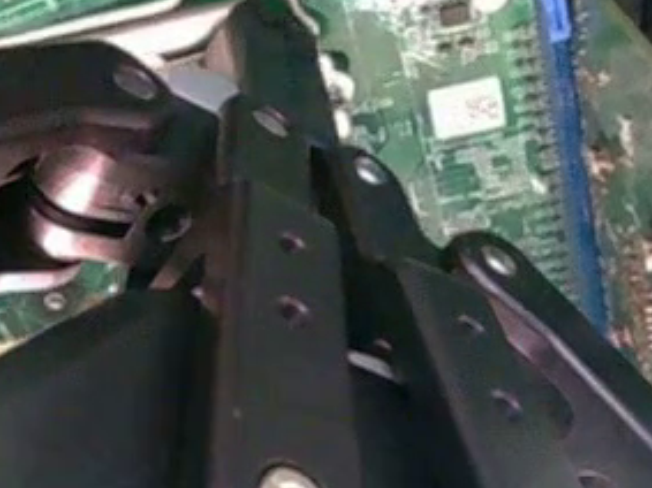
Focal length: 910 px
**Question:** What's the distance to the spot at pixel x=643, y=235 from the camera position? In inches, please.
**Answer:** 5.6 inches

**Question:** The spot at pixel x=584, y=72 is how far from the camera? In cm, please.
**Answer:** 15.3 centimeters

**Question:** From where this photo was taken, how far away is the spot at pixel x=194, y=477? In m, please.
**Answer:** 0.070 meters

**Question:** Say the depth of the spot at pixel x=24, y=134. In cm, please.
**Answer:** 9.8 centimeters

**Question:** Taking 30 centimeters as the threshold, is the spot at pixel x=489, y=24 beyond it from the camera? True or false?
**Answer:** false

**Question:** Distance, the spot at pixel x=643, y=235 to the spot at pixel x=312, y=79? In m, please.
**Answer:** 0.054 meters

